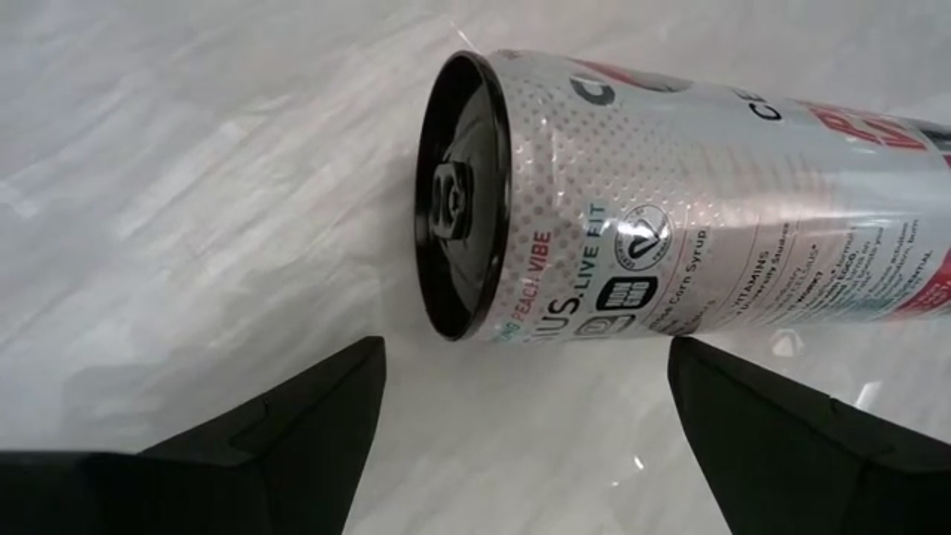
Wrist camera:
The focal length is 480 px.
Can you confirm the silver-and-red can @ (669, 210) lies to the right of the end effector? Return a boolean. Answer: true
